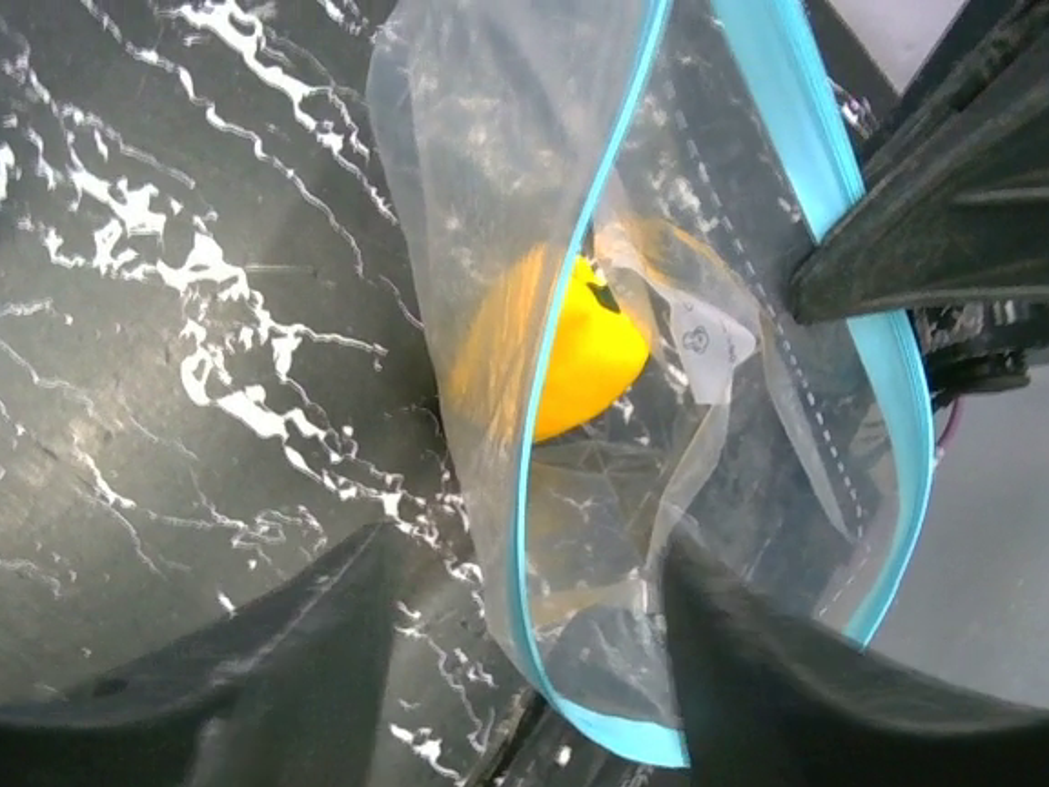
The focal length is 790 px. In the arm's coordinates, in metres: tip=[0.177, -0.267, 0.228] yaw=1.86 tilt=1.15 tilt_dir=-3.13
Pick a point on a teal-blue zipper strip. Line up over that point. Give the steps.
Teal-blue zipper strip: at (793, 108)
Going straight down, the gripper lands at: (271, 575)
Gap right in the picture: about 0.036 m
Gap up in the picture: about 0.081 m
Picture right, in the arm's axes = (cos(yaw), sin(yaw)) = (cos(1.86), sin(1.86)) = (-0.285, 0.958)
Picture up, in the arm's axes = (-sin(yaw), cos(yaw)) = (-0.958, -0.285)
Move = gap right * picture right + gap up * picture up = 0.036 * (-0.285, 0.958) + 0.081 * (-0.958, -0.285) = (-0.088, 0.011) m
Target = tip + move = (0.177, -0.267) + (-0.088, 0.011) = (0.089, -0.256) m
Length of the move = sqrt((-0.088)^2 + 0.011^2) = 0.089 m
Lined up before moving (within 0.02 m)? 0.089 >= 0.02, so no
